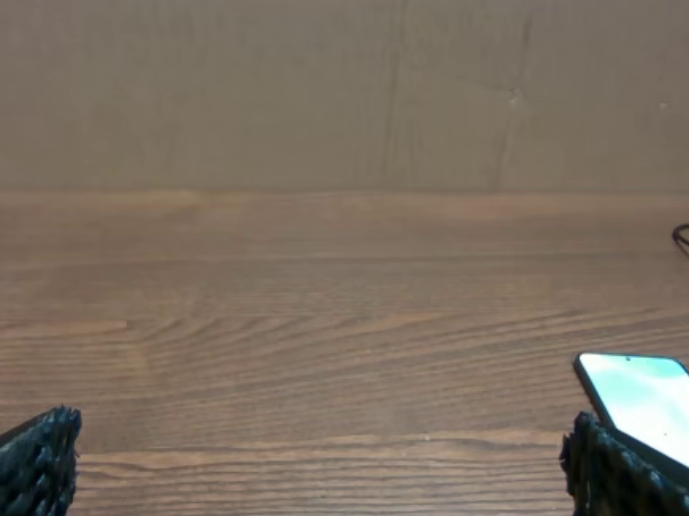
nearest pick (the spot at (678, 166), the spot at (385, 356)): The spot at (385, 356)
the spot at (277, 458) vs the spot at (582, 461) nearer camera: The spot at (582, 461)
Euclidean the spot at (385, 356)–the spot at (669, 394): 7.4 inches
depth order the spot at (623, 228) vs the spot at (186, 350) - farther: The spot at (623, 228)
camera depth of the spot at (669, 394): 13.4 inches
